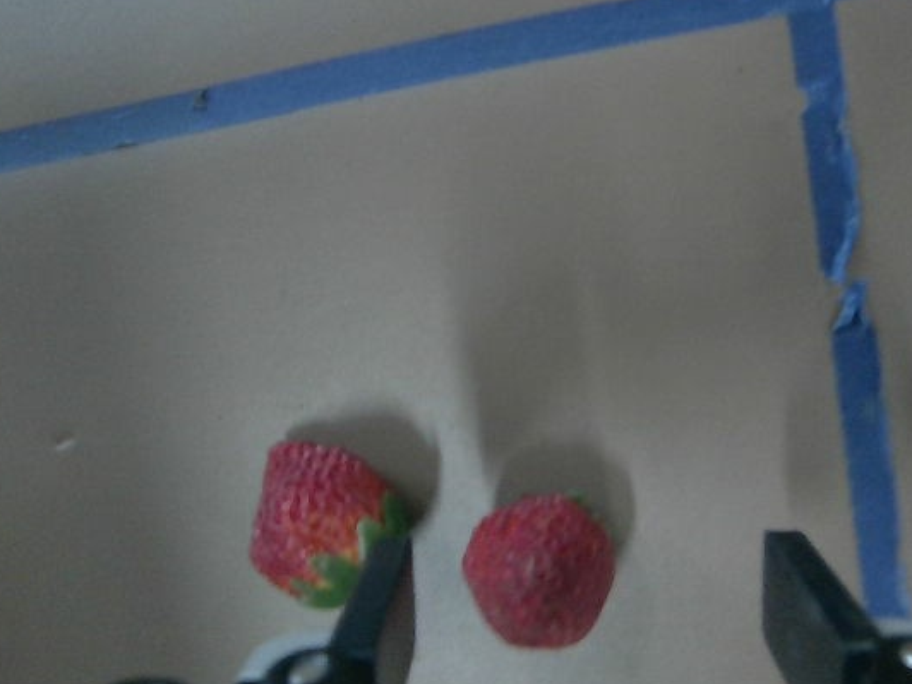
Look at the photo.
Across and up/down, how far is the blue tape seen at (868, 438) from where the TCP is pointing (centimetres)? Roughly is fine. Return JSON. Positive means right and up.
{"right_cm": 6, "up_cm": 2}
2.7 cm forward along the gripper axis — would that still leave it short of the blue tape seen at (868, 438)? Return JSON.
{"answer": false}
